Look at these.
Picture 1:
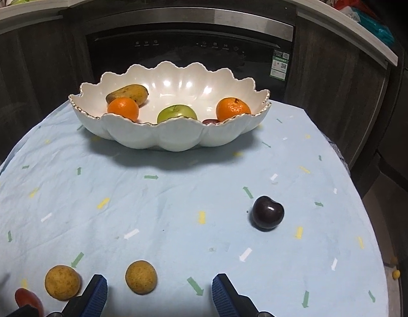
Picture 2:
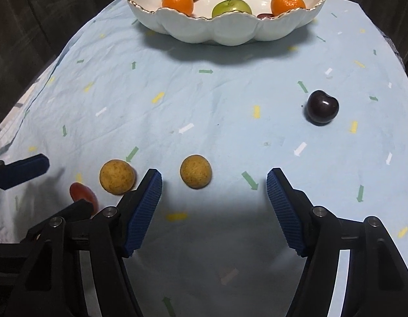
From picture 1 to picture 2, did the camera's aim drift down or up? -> Down
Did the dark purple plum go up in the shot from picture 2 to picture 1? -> No
